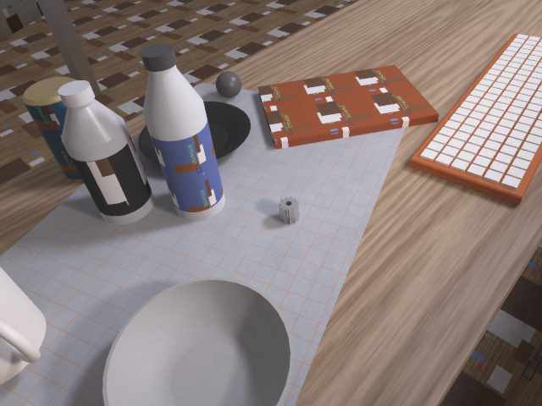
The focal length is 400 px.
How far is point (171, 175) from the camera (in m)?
0.429
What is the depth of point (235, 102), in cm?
66.1
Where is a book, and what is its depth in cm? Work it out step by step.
Pixel: (342, 106)
Edges: (266, 118), (419, 92)
Apparent size = √((419 - 266)² + (118 - 92)²) = 155 px
True size ≈ 23.7 cm
Distance = focal length × true size / apparent size = 400 × 23.7 / 155 = 61.2 cm
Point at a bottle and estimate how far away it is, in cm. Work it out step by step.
Pixel: (180, 136)
Edges: (151, 45), (210, 217)
Apparent size = √((210 - 151)² + (217 - 45)²) = 182 px
True size ≈ 19.5 cm
Distance = focal length × true size / apparent size = 400 × 19.5 / 182 = 42.9 cm
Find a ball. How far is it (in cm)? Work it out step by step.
Pixel: (229, 84)
Edges: (229, 71), (229, 97)
Apparent size = 97 - 71 = 26 px
True size ≈ 4.1 cm
Distance = focal length × true size / apparent size = 400 × 4.1 / 26 = 63.1 cm
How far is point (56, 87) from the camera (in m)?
0.482
